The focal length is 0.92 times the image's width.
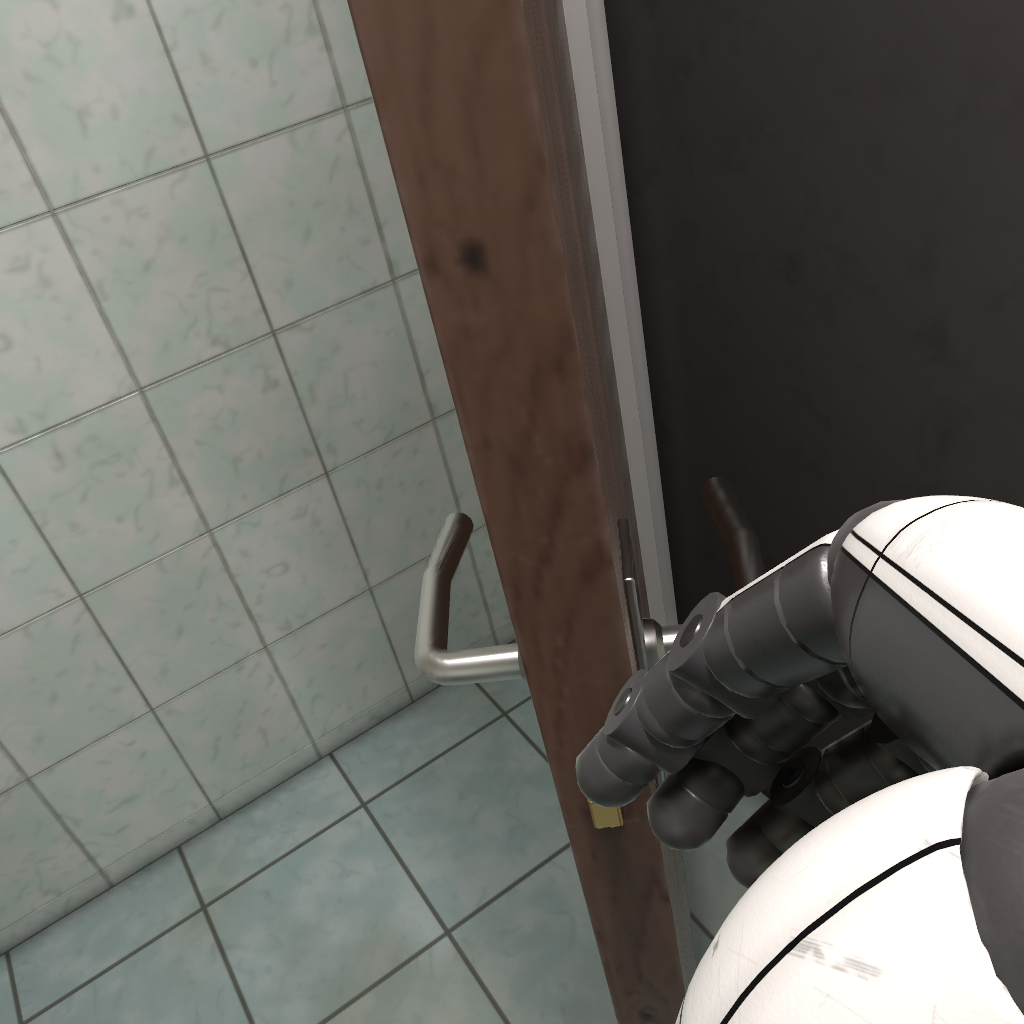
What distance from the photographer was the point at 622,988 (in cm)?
49.9

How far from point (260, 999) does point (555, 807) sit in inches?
20.93

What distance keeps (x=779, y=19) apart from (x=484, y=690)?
1301 millimetres

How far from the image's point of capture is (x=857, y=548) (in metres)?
0.153

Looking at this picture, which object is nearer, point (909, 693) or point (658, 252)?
point (909, 693)

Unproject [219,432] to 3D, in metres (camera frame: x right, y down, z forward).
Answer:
(-0.425, -0.116, 1.377)

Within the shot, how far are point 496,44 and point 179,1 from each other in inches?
43.02

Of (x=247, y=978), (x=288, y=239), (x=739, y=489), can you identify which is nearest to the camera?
(x=739, y=489)

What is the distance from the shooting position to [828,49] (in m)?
0.770

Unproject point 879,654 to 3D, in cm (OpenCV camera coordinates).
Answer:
(5.2, 2.0, 13.5)

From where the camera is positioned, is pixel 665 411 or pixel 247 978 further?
pixel 247 978

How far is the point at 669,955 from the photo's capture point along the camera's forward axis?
18.78 inches

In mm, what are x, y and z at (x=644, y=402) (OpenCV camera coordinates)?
(174, -144, 1246)

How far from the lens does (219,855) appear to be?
5.352 ft

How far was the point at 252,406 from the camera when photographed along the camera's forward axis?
4.553ft

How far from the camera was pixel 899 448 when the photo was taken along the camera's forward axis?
913mm

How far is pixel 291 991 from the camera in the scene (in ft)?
4.634

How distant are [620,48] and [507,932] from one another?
1200 millimetres

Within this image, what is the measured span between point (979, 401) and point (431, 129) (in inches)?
27.88

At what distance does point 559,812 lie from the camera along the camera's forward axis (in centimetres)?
157.0

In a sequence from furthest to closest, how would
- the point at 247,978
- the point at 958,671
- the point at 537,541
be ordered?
1. the point at 247,978
2. the point at 537,541
3. the point at 958,671

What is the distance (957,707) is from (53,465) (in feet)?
4.386

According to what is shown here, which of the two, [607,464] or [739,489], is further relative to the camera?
[739,489]
